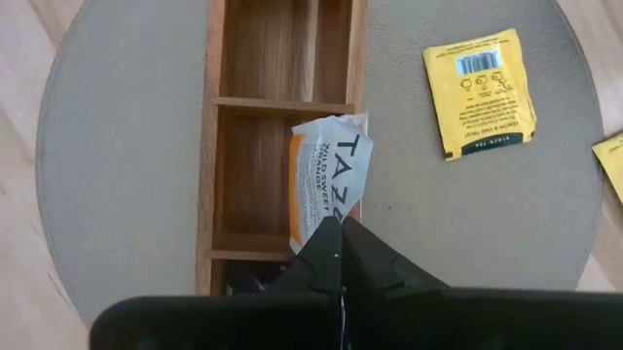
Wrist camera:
Query: How far is pixel <95, 27> from the crinkled orange sachet at <327, 183>, in cm? Leave out the unit.
Result: 18.8
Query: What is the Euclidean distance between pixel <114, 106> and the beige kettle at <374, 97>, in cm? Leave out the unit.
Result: not visible
Query: Find the real distance, not the image one, between pixel <455, 166> and pixel <361, 166>. Give it in cm. Leave out the unit.
Result: 12.9
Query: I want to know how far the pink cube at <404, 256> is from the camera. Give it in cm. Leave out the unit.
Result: not in view
